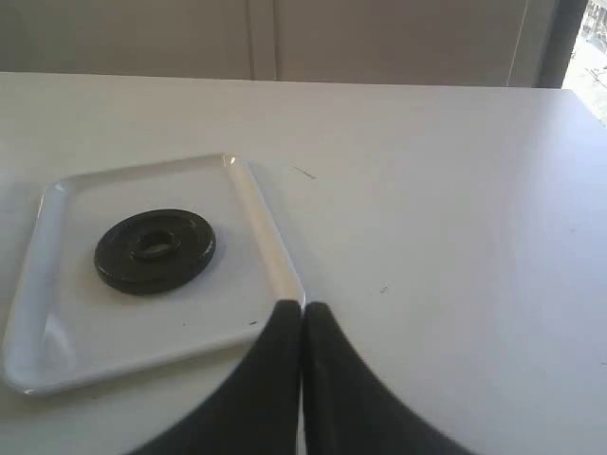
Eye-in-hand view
### How much farther from the viewer is the point at (161, 194) than the point at (588, 415)? No need to be exact. Say it as you would aloud.
Twenty-one centimetres.

### Who's closer to the camera, the point at (565, 294) or the point at (569, 413)?
The point at (569, 413).

### Distance from the point at (569, 413) to the point at (90, 264)? No need to be exact. Say it as you would aloud.
Thirty-six centimetres.

### The point at (90, 264) is how far from the camera? No need to be exact. Say it as you would aloud.
Forty centimetres.

